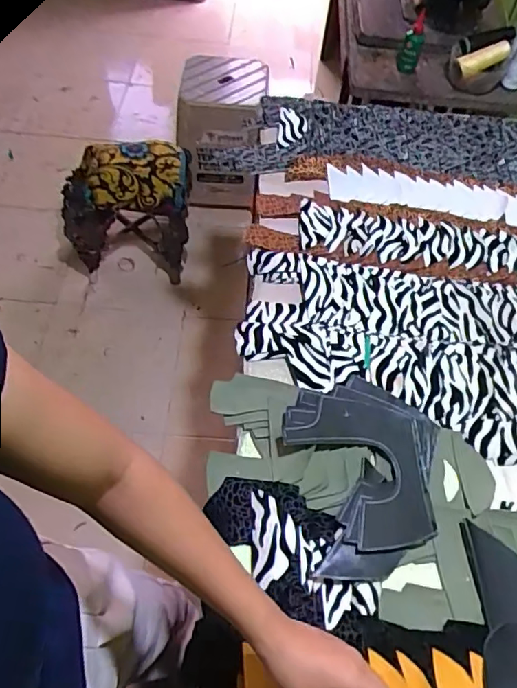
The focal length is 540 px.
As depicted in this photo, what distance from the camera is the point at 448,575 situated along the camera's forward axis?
1.948ft

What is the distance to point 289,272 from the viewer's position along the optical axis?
0.840 metres

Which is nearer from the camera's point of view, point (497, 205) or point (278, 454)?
point (278, 454)

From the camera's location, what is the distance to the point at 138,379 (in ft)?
5.353

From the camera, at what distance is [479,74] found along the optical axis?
1.173 m

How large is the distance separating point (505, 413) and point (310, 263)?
0.355m

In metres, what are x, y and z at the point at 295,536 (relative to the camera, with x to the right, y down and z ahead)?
(0.042, 0.218, 0.606)

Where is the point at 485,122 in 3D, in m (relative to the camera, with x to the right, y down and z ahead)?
(0.463, -0.452, 1.094)

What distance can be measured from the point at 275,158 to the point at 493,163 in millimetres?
422

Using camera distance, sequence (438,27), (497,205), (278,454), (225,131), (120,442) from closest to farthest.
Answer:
(120,442)
(278,454)
(497,205)
(438,27)
(225,131)

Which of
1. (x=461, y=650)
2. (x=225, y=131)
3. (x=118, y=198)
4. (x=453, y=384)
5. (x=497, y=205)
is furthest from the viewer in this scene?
(x=225, y=131)

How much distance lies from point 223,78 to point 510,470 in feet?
5.614

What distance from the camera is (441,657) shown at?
0.552 metres

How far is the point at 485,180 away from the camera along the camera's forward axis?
3.283ft

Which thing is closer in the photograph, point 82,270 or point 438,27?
point 438,27

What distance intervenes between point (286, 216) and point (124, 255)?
108.2cm

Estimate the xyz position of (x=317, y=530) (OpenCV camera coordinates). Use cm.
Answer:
(6.9, 21.5, 61.8)

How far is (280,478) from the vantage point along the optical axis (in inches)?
25.31

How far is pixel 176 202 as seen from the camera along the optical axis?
1.632m

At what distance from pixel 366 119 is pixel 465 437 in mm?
693

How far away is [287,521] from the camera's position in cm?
61.4

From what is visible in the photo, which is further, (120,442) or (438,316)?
(438,316)

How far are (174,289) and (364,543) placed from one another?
1453mm
